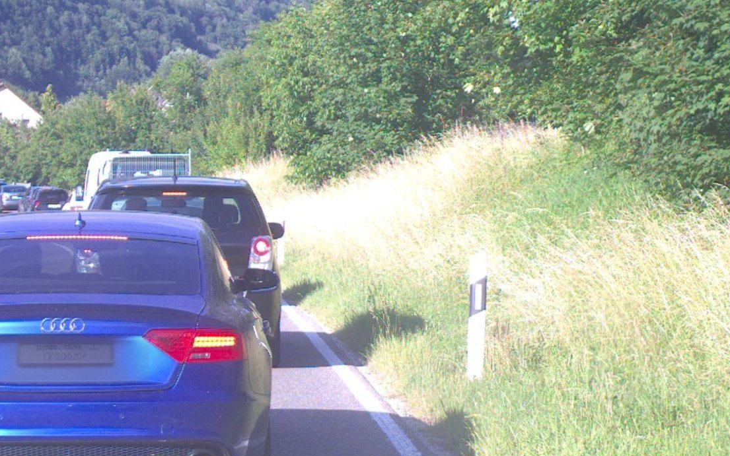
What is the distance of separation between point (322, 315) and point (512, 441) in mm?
14757

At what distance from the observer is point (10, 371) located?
366 inches

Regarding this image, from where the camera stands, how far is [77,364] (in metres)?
9.70

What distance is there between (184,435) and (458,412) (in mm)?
5570

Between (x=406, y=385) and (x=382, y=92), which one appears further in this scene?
(x=382, y=92)

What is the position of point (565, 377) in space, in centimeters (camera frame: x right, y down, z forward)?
(137, 102, 1556)

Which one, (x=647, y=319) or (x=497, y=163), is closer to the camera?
(x=647, y=319)

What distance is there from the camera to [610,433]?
1107cm

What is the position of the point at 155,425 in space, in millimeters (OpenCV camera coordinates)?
(-880, 825, 9512)

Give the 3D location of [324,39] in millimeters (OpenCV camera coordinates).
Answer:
(-1313, -5987, 72187)

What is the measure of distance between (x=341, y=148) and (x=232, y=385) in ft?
203

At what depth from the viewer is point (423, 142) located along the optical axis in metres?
64.1

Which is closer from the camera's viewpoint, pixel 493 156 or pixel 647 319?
pixel 647 319

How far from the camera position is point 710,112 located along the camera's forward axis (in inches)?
1082

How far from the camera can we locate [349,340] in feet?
75.5

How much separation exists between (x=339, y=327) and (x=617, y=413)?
1237 centimetres

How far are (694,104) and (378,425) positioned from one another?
45.3ft

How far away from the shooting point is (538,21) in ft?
110

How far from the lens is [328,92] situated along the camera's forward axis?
70.9 m

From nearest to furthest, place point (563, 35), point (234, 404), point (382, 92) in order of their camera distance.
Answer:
point (234, 404) → point (563, 35) → point (382, 92)

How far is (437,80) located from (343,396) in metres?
48.2

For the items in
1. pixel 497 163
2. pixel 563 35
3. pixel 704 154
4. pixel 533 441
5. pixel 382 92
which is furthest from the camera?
pixel 382 92

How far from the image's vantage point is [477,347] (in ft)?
60.6
